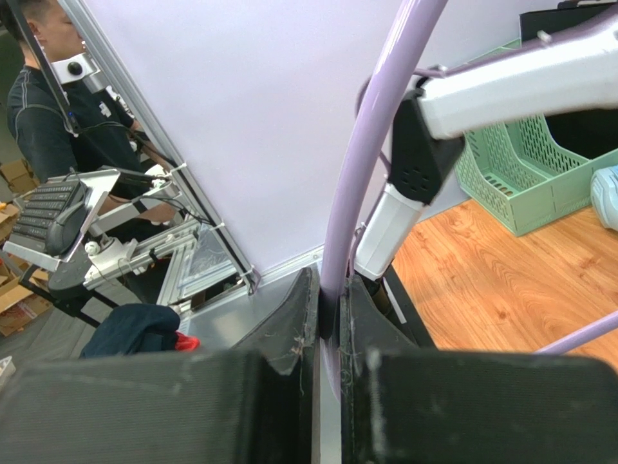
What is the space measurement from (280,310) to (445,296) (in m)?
0.685

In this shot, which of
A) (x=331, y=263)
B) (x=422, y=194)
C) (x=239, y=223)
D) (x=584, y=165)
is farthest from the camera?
(x=239, y=223)

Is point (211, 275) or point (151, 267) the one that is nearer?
point (211, 275)

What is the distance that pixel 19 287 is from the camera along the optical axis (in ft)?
11.780

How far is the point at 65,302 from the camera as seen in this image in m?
1.676

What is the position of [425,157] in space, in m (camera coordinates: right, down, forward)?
(0.124, -0.079, 0.433)

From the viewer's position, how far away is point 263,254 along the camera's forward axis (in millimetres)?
1028

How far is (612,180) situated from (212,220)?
77.9 centimetres

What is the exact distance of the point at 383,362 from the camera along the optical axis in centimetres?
3.4

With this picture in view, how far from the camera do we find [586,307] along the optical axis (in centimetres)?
58.7

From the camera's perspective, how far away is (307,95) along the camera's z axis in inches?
33.97

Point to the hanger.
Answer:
[373, 165]

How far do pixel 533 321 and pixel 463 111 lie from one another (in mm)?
383

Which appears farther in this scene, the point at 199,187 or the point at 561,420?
the point at 199,187

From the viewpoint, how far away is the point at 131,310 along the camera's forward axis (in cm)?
86.1

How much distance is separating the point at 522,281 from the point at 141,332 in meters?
0.703

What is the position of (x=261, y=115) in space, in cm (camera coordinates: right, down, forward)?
(-9.9, -24.4, 87.2)

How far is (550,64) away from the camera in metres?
0.328
